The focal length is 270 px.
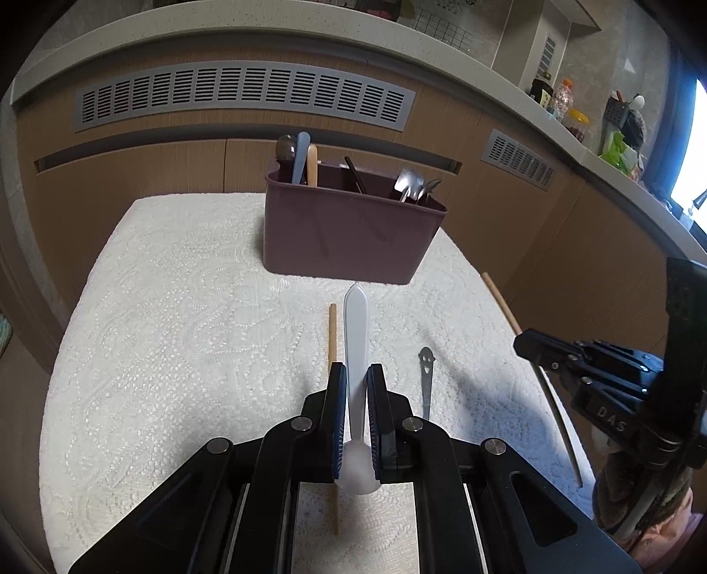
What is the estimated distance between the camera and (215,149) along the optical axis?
13.58 inches

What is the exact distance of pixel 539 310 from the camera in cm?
71.6

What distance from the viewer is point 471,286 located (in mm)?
372

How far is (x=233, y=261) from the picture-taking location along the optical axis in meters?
0.283

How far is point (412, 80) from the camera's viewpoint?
0.336 metres

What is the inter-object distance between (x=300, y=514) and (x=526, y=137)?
73.5cm

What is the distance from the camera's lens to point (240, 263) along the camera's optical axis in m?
0.283

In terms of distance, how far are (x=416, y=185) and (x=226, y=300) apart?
254 mm

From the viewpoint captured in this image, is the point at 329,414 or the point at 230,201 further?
the point at 230,201

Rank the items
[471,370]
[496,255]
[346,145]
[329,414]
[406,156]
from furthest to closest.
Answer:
[496,255] > [406,156] > [346,145] > [471,370] > [329,414]

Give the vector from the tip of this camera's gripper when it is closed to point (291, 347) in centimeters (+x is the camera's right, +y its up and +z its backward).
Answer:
(-5.4, -0.7, -9.7)

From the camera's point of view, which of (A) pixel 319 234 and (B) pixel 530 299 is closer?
(A) pixel 319 234

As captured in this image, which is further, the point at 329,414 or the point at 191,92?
the point at 191,92

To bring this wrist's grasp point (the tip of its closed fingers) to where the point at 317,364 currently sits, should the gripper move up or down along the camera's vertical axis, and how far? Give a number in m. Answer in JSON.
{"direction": "down", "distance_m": 0.020}

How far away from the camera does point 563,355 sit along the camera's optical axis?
5.48 inches

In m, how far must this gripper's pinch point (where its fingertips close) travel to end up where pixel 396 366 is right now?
0.120

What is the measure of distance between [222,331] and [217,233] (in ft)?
0.516

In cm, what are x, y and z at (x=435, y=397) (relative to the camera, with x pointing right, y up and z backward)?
(7.3, -8.9, -22.7)

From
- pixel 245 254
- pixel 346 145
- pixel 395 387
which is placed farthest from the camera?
pixel 346 145

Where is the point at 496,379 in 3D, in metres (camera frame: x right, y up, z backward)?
(0.153, -0.088, -0.256)

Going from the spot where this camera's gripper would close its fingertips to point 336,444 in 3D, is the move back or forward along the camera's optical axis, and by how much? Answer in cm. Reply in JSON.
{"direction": "back", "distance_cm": 5.8}

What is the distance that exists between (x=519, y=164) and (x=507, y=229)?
197mm

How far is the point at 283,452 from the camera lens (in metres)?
0.063

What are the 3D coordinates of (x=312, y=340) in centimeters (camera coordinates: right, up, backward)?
(-3.7, -3.7, -23.9)

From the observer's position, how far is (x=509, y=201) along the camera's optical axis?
577 millimetres

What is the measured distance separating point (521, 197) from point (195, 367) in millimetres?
752

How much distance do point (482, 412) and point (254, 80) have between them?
509 mm
